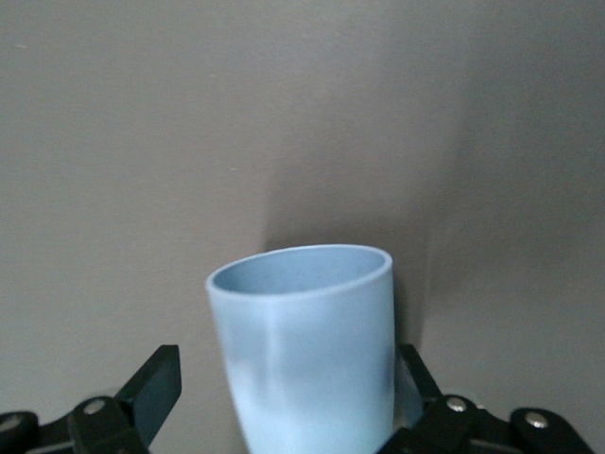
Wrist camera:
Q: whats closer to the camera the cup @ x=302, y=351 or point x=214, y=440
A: The cup @ x=302, y=351
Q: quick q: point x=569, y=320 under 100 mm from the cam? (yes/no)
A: No
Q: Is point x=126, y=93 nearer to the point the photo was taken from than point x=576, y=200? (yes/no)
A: No
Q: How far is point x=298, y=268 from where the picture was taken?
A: ~185 mm
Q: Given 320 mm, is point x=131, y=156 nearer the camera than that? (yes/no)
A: Yes
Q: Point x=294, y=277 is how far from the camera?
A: ~185 mm
